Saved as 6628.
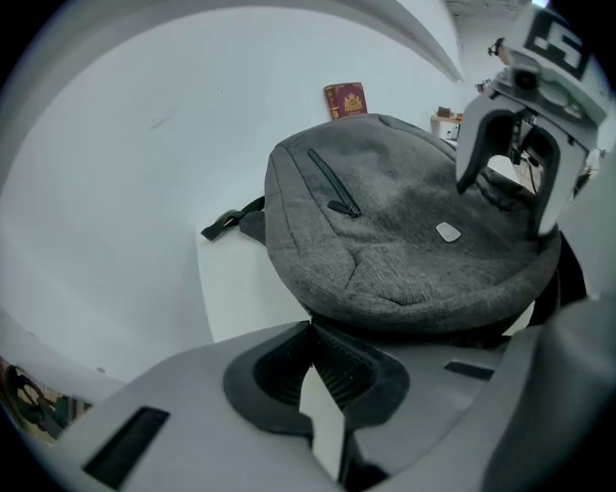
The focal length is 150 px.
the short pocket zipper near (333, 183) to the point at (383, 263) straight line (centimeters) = 11.9
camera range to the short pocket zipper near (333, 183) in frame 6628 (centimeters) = 18.2
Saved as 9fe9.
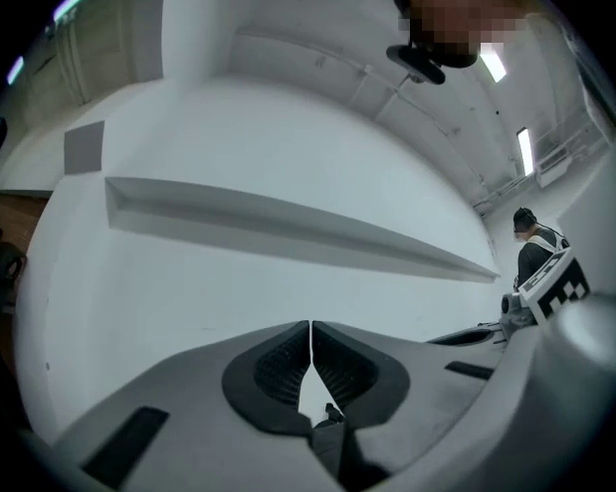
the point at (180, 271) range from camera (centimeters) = 45.0
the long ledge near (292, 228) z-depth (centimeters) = 66.8
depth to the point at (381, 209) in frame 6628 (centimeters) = 14.6
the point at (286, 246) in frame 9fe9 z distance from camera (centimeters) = 62.8
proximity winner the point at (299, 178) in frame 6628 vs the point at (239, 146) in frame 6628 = point at (299, 178) in frame 6628
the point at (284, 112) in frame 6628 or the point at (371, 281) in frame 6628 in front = point at (371, 281) in frame 6628
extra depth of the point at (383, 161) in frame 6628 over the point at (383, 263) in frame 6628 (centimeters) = 5.4
